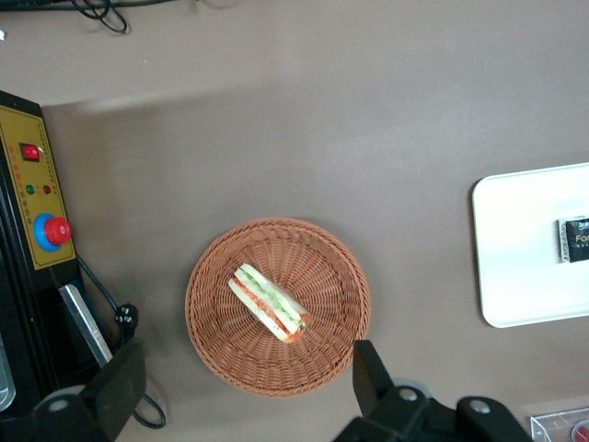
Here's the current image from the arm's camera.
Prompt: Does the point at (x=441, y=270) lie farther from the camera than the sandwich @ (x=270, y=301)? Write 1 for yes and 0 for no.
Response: 1

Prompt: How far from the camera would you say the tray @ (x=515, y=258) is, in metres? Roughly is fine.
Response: 0.62 m.

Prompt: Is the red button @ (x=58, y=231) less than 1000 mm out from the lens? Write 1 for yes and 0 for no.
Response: 1

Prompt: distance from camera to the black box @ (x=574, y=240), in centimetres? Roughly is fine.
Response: 60 cm.

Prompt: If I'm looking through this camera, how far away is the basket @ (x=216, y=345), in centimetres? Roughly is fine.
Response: 59 cm.

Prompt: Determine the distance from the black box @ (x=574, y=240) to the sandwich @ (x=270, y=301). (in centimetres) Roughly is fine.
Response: 52 cm.

